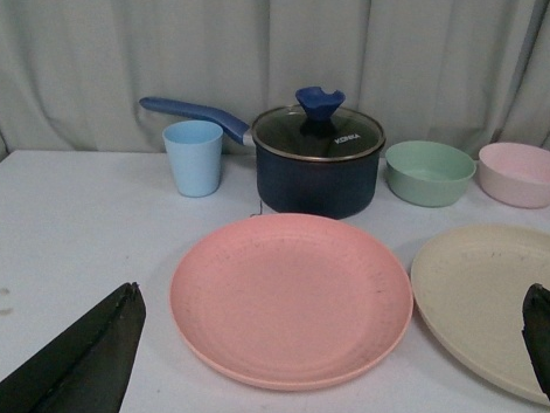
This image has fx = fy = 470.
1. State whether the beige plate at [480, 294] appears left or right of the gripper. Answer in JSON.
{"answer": "right"}
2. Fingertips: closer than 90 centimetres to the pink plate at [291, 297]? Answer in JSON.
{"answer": true}
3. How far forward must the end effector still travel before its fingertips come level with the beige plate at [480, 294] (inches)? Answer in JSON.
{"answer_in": 10.6}
